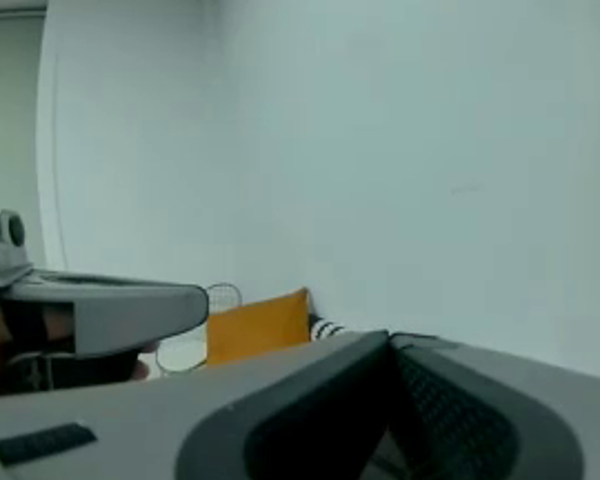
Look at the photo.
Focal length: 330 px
Give me the depth of the point at (285,252). [feet] Answer: 4ft
Give me the depth of the point at (183,247). [feet] Answer: 6ft
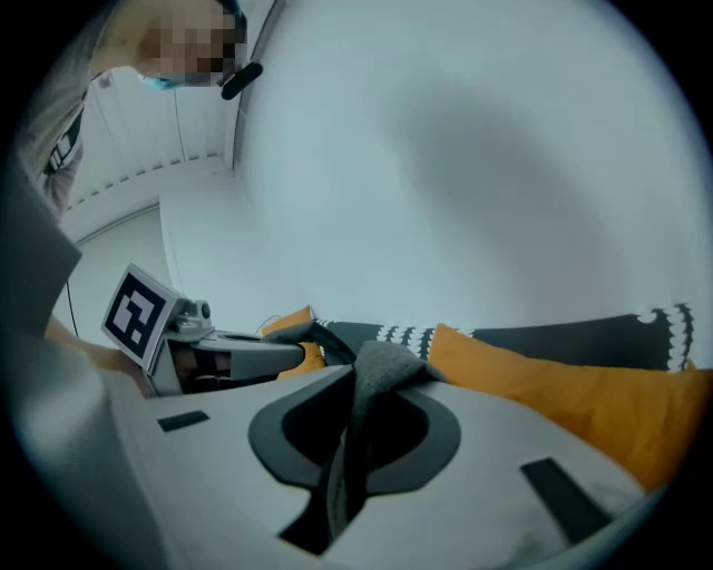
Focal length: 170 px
Give me the depth of the point at (468,303). [feet] Answer: 1ft
Give me the depth of the point at (233,249). [feet] Answer: 5ft
